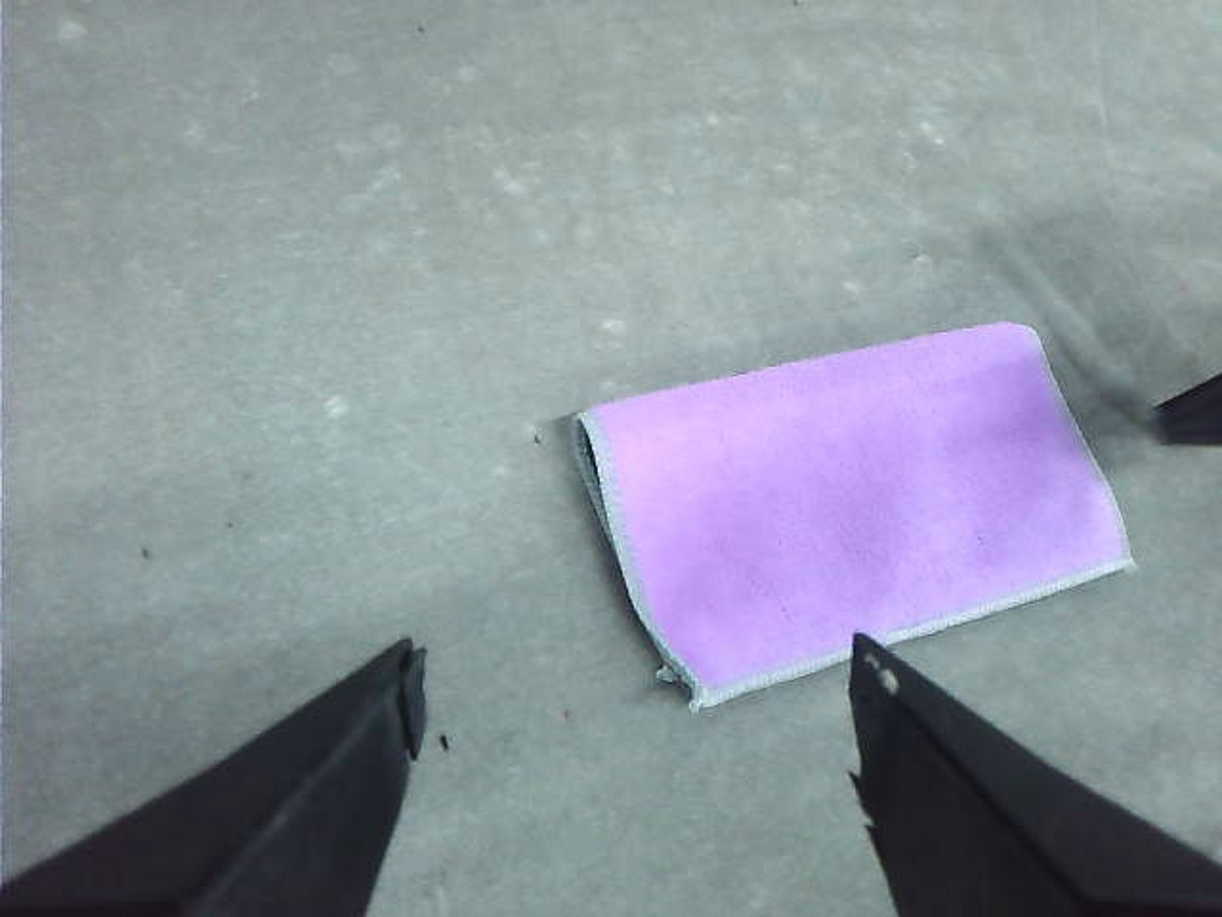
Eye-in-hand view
**Question:** How far is the cloth at <905, 488> from me, looking through this camera, in cm? Number only.
**Answer:** 37.9

**Question:** Looking at the picture, what's the actual width of the cloth at <905, 488>, in cm? Number only.
**Answer:** 12.4

